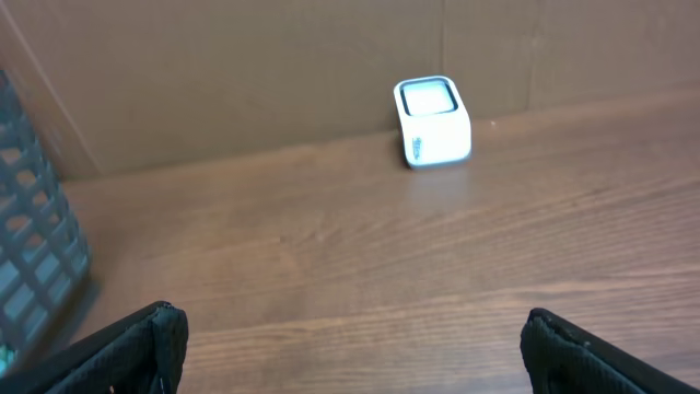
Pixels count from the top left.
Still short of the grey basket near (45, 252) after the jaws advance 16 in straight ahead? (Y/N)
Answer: N.
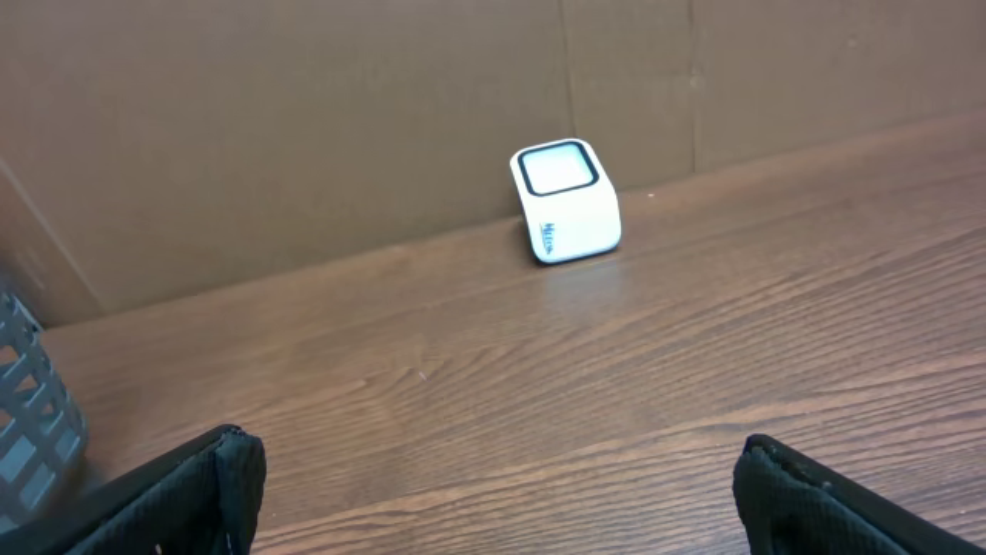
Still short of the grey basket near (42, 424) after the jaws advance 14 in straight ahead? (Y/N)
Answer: N.
